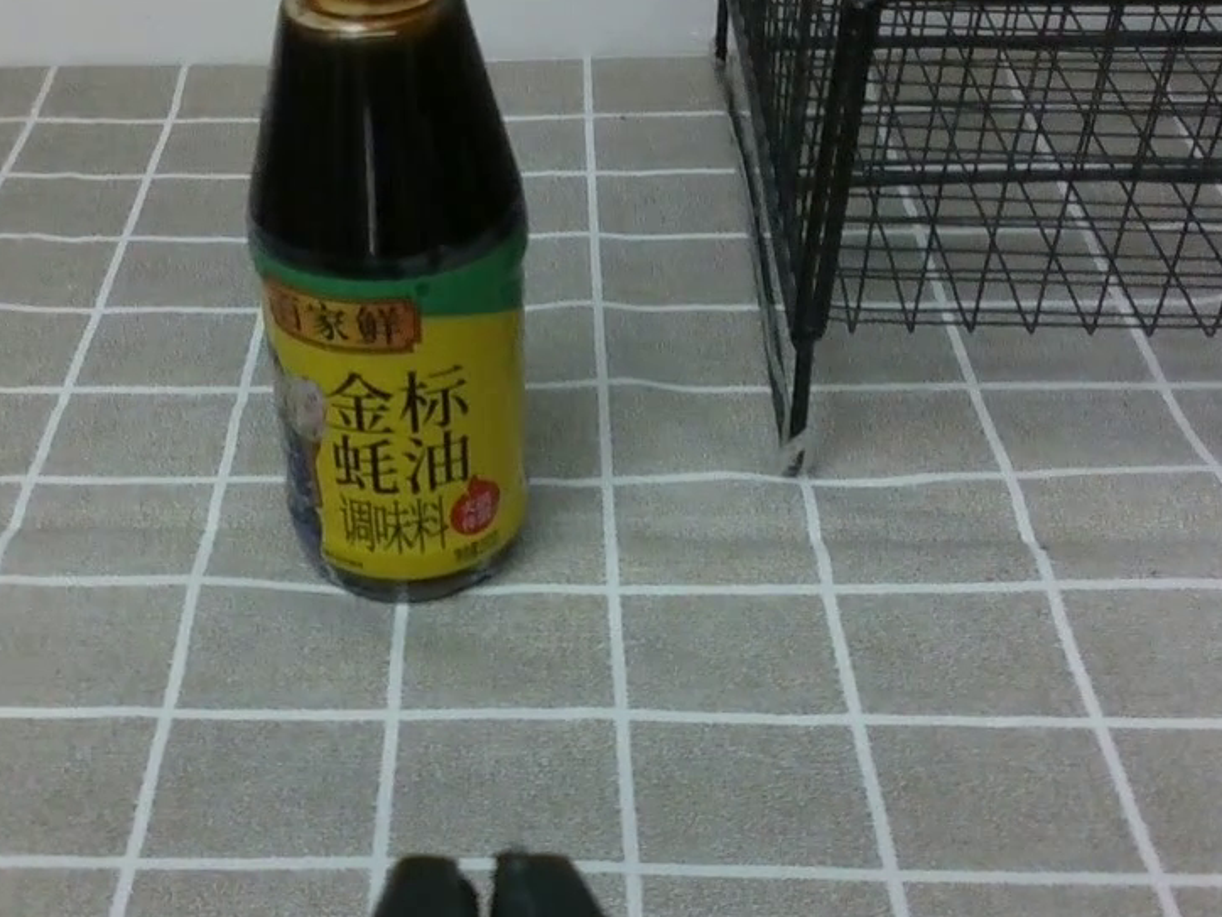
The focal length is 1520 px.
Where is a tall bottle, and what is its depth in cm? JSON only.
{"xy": [387, 195], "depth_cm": 28.1}
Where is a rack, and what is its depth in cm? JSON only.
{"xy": [988, 102], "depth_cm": 52.7}
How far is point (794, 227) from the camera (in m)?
0.369
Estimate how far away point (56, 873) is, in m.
0.297
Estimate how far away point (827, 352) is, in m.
0.426
